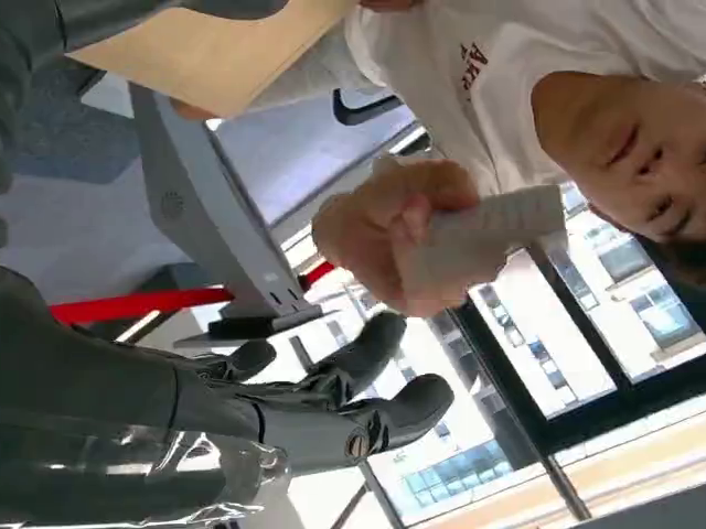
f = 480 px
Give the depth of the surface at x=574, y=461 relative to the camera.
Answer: Approximately 3.18 meters
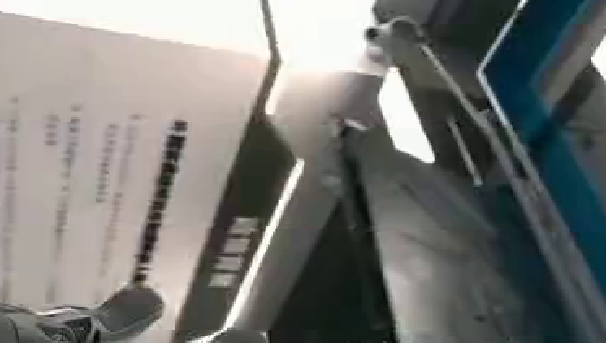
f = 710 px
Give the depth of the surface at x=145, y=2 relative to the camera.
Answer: Approximately 3.39 meters
